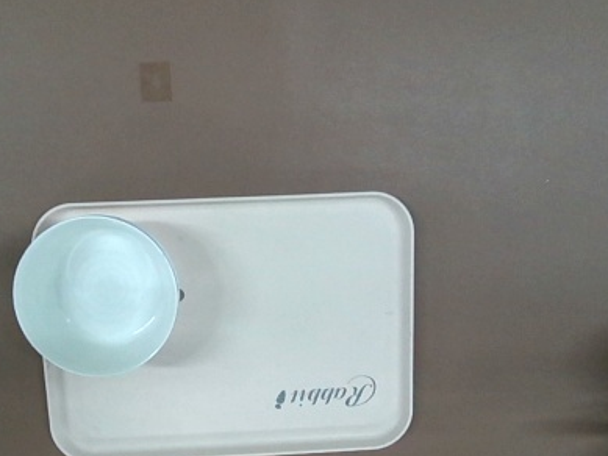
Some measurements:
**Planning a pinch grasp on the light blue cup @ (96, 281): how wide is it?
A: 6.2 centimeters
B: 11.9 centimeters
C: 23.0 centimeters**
B

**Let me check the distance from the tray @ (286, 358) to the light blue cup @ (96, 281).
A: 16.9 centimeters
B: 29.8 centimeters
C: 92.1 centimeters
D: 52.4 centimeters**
A

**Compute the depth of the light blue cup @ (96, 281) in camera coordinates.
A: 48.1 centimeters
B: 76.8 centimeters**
A

